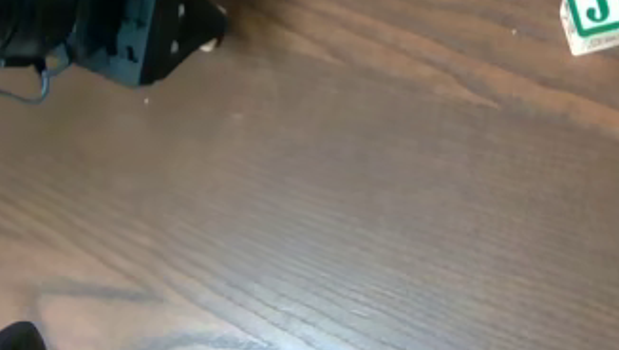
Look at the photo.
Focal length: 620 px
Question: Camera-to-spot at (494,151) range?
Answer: Depth: 35.7 cm.

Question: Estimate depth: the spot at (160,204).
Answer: I'd say 42.0 cm.

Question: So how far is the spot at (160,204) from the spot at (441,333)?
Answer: Close to 19.9 cm.

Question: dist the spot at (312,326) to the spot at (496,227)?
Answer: The distance is about 12.4 cm.

